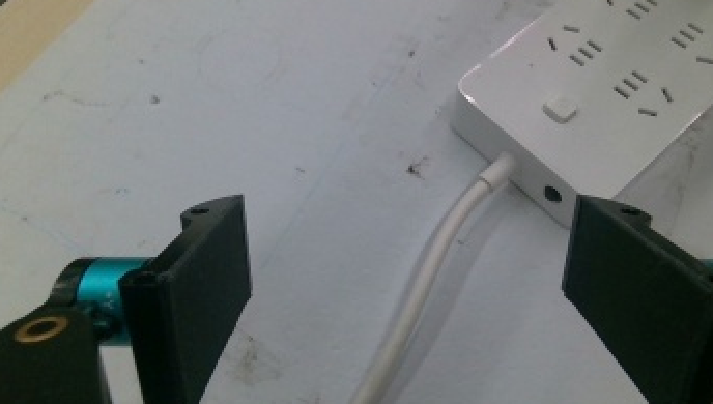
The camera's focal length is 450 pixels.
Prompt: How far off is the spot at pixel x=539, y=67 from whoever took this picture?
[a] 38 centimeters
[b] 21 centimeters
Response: [b] 21 centimeters

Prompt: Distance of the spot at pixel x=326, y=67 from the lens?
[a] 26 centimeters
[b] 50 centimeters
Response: [a] 26 centimeters

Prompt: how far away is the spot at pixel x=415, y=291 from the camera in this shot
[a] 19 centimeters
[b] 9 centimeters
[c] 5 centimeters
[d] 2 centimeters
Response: [a] 19 centimeters

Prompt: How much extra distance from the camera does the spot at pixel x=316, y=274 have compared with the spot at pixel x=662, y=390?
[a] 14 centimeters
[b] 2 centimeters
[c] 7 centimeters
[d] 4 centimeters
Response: [a] 14 centimeters

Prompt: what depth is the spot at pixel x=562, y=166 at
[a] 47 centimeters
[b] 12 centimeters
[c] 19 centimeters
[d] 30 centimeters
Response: [c] 19 centimeters

